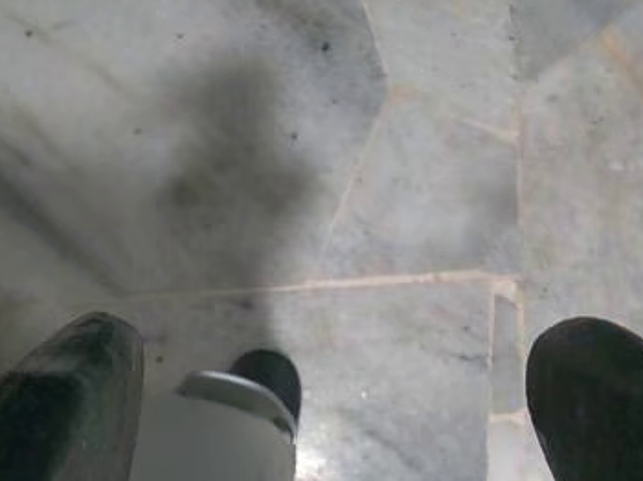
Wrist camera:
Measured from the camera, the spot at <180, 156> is 64.3 centimeters away.
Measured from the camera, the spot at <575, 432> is 8.7 centimeters away.
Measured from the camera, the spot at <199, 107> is 64.8 centimeters away.
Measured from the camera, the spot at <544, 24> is 68.2 centimeters away.
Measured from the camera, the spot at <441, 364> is 63.8 centimeters away.
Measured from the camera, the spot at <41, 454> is 6.1 centimeters away.
